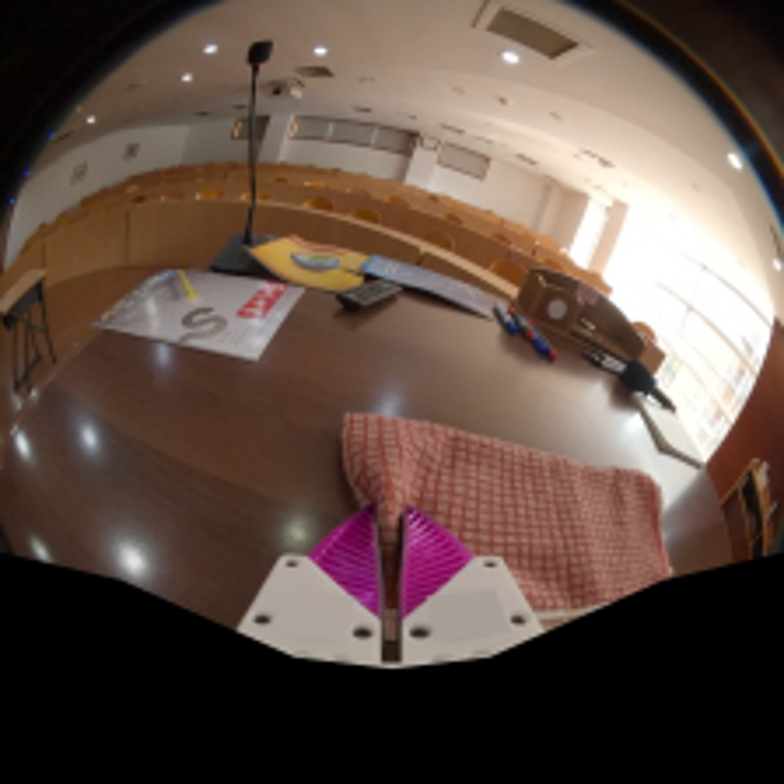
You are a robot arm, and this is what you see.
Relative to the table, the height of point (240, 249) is 2.9 cm.
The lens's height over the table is 19.0 cm.
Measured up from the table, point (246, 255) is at 2.5 cm.
